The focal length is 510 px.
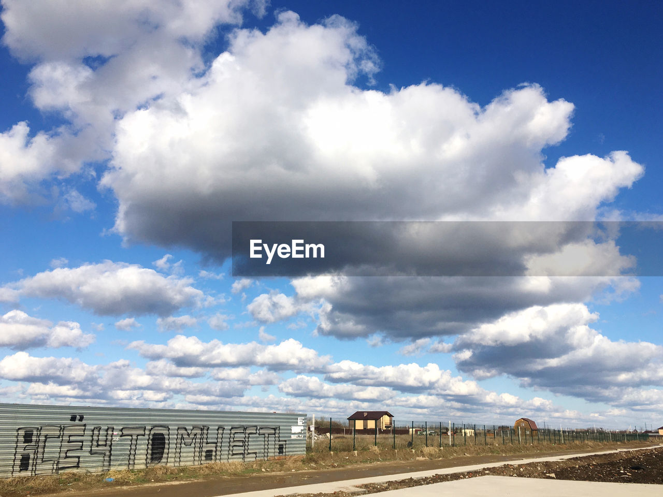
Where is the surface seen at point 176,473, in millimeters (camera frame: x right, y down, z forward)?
(-7483, 10892, 24781)

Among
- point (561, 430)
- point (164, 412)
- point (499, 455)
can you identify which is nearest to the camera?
point (164, 412)

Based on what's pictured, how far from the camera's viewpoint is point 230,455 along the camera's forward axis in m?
29.1

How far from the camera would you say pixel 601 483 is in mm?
19750

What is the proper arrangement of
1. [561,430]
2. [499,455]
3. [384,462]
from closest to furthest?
1. [384,462]
2. [499,455]
3. [561,430]

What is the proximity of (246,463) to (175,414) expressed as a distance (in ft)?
17.1

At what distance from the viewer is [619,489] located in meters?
17.7

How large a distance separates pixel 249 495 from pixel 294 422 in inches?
659

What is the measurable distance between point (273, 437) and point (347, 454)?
5.68 metres

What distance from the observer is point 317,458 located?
32.4 meters

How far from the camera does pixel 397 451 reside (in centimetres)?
3819

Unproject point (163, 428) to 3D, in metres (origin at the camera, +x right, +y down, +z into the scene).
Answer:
(-8.57, 9.20, 26.11)

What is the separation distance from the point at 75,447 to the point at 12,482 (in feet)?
10.00

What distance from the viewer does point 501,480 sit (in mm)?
20984

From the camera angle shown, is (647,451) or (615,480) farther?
(647,451)

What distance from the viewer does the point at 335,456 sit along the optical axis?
110ft

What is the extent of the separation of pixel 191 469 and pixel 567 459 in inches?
1019

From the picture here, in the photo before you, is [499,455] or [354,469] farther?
[499,455]

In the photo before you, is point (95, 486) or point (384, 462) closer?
point (95, 486)

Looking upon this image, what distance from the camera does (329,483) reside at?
21641 millimetres

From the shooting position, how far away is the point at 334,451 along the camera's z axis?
35.2m

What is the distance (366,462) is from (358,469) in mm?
4460

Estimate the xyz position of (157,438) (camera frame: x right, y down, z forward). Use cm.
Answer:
(-875, 956, 2570)
